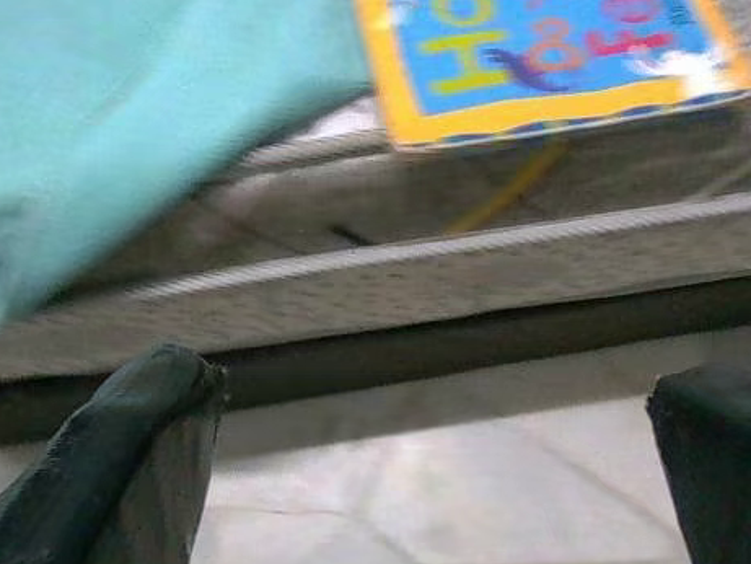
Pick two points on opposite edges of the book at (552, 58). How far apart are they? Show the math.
Real size: about 18.8 cm
Endpoints: (370, 58), (750, 58)
Size in pixels = 750 - 370 = 380 px
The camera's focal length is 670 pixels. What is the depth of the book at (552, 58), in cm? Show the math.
Distance from the camera = focal length * real size / size in pixels = 670 * 18.8 / 380 = 33.1 cm
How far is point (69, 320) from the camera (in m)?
0.37
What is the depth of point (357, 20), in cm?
33.4
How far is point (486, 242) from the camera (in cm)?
37.5
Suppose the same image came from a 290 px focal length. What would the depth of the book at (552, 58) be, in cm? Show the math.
Distance from the camera = focal length * real size / size in pixels = 290 * 18.8 / 380 = 14.3 cm
